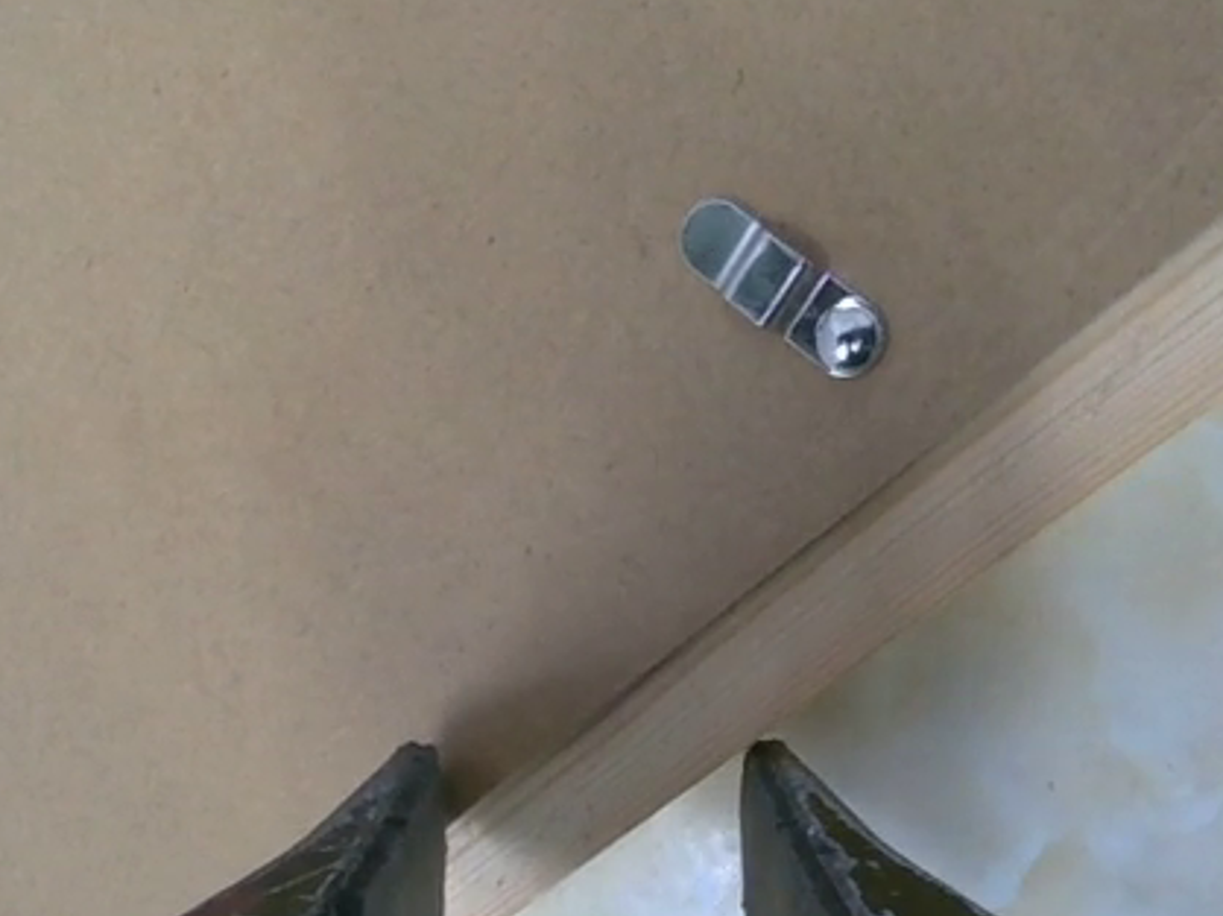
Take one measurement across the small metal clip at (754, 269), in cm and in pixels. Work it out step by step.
Physical size ~ 2.6 cm
Endpoints: (689, 219), (875, 361)
Size in the image = sqrt((875 - 689)**2 + (361 - 219)**2) = 234 px
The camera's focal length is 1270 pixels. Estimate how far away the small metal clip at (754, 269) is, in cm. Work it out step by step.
Distance from the camera = focal length * physical size / size in the image = 1270 * 2.6 / 234 = 14.1 cm
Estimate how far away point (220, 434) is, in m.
0.176
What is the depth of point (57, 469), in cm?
19.2
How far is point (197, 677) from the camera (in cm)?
18.7
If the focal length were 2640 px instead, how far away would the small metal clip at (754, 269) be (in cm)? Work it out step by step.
Distance from the camera = focal length * physical size / size in the image = 2640 * 2.6 / 234 = 29.3 cm
